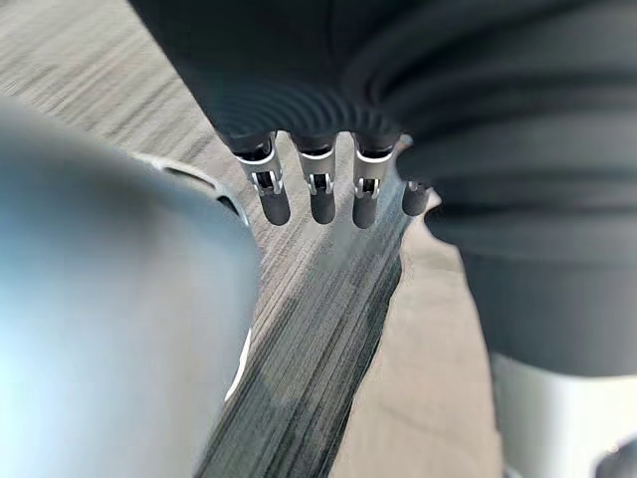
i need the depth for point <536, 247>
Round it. ~5 centimeters
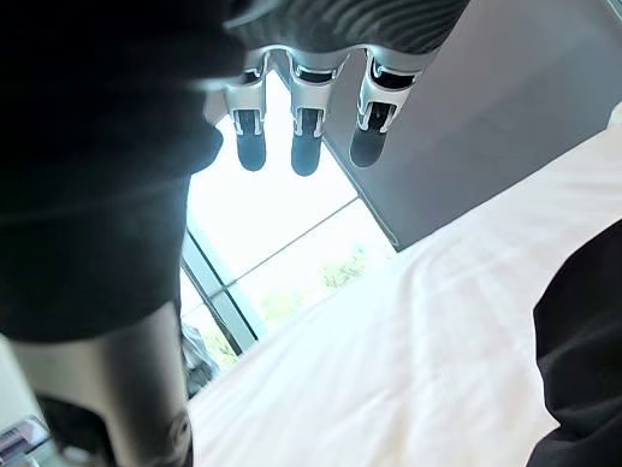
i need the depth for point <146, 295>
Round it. ~6 centimeters
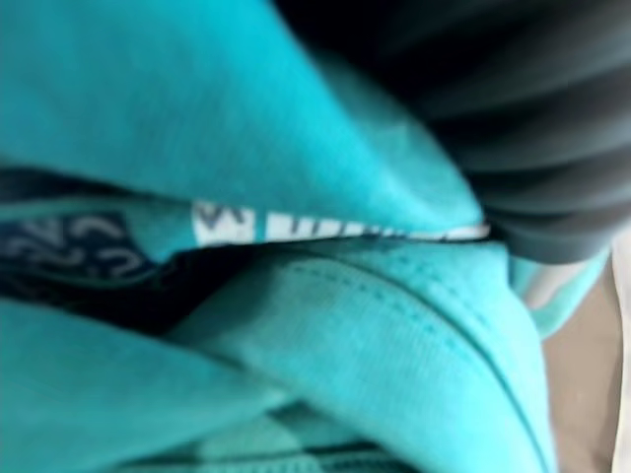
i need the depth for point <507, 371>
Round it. ~7 centimeters
